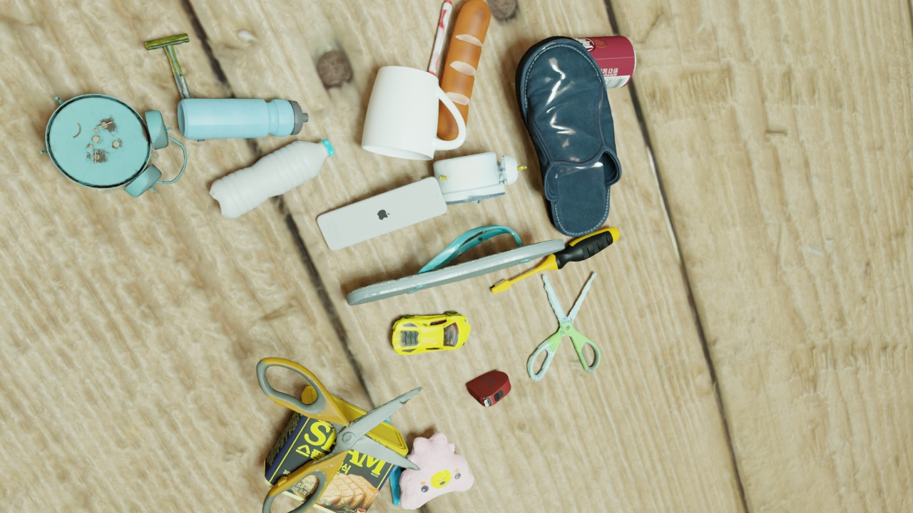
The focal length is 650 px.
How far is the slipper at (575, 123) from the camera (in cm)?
78.0
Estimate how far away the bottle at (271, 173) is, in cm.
70.4
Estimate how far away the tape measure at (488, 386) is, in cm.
84.7
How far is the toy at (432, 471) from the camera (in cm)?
83.1
